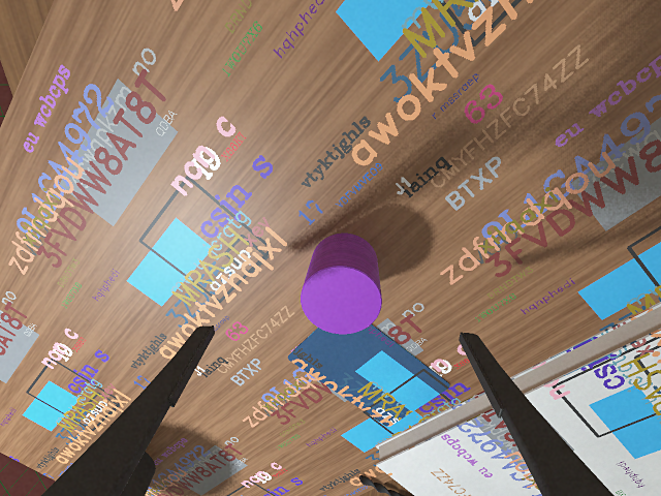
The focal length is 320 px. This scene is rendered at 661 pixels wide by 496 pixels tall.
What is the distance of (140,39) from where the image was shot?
0.421ft

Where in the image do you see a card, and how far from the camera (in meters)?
[369, 372], 0.192 meters

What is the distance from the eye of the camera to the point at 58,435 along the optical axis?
246mm

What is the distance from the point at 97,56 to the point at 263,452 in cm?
25.6

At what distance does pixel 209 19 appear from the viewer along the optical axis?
123mm

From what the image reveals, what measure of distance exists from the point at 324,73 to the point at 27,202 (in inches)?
6.46

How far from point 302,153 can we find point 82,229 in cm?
12.5

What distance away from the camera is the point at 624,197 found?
0.139m

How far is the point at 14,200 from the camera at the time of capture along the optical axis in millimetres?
164

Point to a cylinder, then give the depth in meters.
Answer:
[342,285], 0.128 meters

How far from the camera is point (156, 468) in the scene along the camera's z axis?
10.00 inches

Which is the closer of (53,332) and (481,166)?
(481,166)

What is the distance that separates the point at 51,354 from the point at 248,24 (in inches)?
9.24

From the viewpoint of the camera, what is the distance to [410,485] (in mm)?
214

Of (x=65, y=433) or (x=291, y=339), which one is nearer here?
(x=291, y=339)

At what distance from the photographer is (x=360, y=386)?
0.197 meters

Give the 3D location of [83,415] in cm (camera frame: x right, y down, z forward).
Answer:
(-18.2, 12.3, 23.3)

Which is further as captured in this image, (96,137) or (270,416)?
(270,416)

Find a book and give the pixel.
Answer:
(574,397)

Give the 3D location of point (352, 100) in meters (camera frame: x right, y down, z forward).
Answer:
(0.009, -0.061, 0.131)
